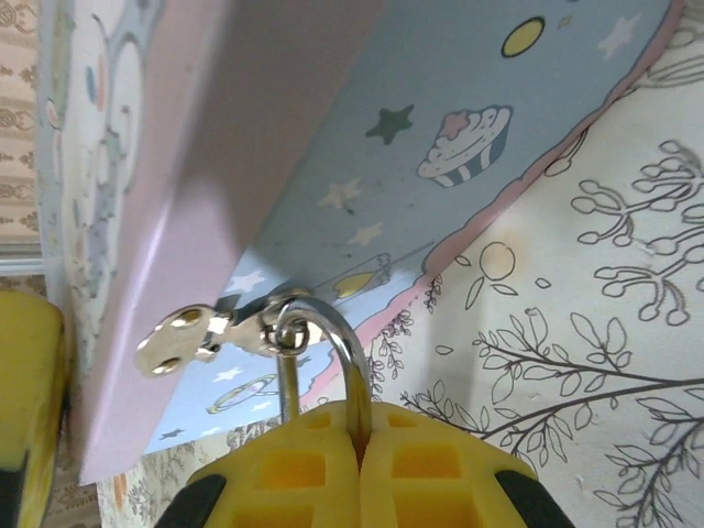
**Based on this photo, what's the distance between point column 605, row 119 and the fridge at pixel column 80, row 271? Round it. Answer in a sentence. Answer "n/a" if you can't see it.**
n/a

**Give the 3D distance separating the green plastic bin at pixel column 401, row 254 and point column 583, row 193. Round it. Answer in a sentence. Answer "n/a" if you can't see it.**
n/a

